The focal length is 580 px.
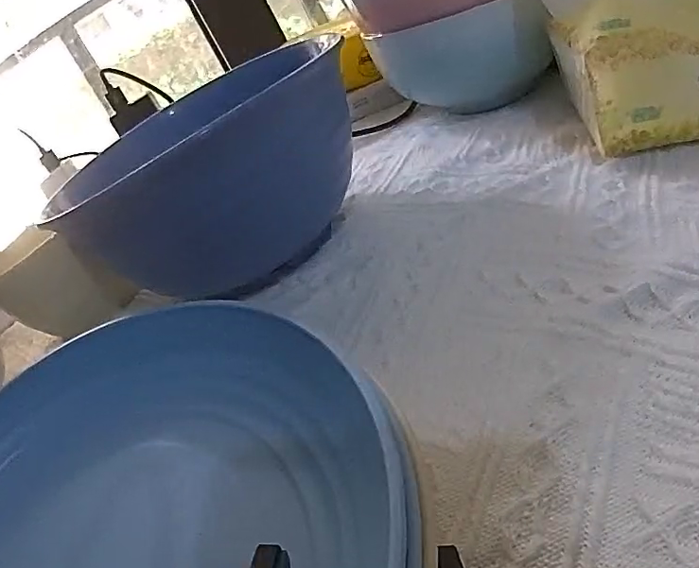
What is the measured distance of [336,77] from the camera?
0.232 m

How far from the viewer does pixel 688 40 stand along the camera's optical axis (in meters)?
0.201

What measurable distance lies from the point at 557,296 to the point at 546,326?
0.015 m

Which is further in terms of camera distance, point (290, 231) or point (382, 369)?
point (290, 231)

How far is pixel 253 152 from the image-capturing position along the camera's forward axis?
20.9 cm

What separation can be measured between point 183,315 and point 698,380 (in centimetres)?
15.1

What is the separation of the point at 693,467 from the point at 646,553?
2.4cm

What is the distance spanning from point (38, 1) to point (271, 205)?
6.468 ft

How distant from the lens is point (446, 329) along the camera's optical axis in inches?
7.32

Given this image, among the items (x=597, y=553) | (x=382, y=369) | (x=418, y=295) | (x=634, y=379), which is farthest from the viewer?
(x=418, y=295)

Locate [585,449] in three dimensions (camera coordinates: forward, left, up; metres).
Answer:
(0.127, -0.057, -0.038)

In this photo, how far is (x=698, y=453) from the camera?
11.1cm

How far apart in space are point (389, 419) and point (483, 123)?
243 mm

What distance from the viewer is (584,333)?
0.158m

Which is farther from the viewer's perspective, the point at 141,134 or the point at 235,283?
the point at 141,134

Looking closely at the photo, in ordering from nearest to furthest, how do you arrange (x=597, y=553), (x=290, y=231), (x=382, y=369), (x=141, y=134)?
(x=597, y=553)
(x=382, y=369)
(x=290, y=231)
(x=141, y=134)

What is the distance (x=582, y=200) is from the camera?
213 millimetres

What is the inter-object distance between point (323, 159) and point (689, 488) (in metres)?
0.183

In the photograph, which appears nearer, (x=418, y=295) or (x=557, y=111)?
(x=418, y=295)

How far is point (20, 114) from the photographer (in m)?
1.750

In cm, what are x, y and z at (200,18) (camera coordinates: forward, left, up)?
(54.9, 15.0, 28.3)

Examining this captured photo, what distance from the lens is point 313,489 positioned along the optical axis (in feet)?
0.433

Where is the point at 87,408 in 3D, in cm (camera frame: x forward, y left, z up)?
(19.1, 9.5, -4.1)
